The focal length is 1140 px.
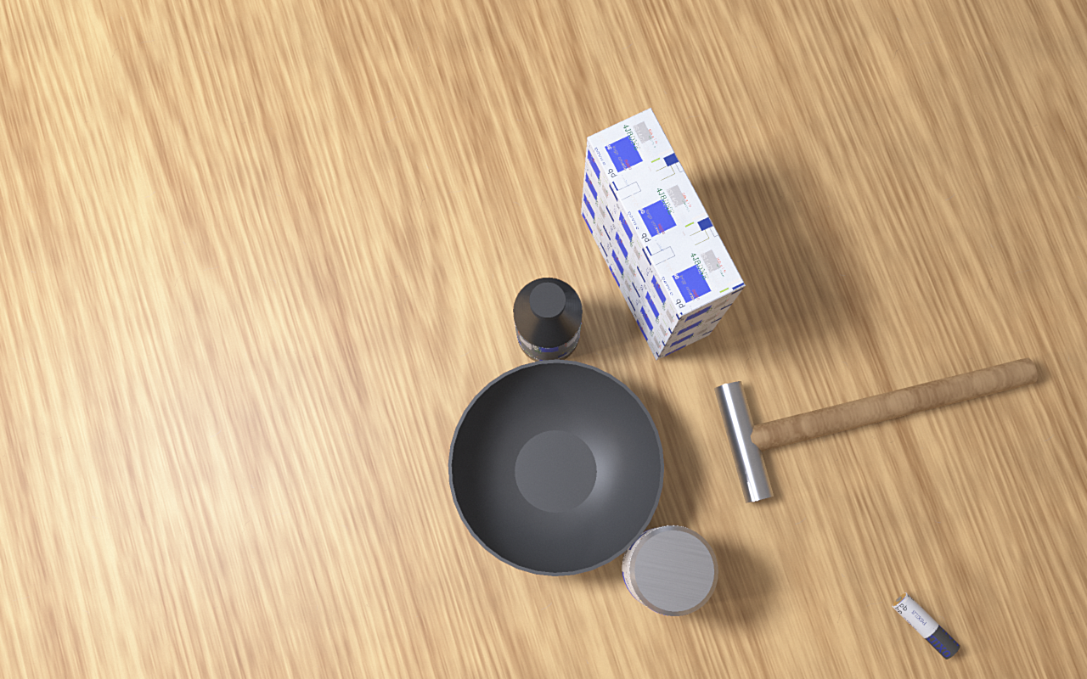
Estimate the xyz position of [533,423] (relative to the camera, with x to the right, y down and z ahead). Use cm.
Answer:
(-0.9, 7.9, 107.0)

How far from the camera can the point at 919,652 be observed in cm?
103.6

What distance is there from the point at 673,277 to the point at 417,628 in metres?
0.413

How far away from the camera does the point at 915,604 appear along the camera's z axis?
102.8cm

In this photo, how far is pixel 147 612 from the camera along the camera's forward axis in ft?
3.439

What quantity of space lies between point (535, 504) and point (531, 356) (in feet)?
0.454

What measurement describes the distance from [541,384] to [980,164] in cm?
48.7

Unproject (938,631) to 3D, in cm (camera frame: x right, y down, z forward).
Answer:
(35.5, 26.2, 102.2)

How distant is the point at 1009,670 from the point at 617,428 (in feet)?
1.365

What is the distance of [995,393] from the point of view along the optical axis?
1.079 metres

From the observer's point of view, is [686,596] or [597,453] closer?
[686,596]

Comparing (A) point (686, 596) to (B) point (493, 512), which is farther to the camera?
(B) point (493, 512)

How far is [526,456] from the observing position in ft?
3.502

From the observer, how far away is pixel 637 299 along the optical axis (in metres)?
1.030

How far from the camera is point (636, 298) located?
1033mm

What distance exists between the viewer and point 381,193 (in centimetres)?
111.9

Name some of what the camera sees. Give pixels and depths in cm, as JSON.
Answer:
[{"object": "bowl", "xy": [555, 468], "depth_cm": 106.5}, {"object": "can", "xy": [671, 570], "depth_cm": 94.3}]
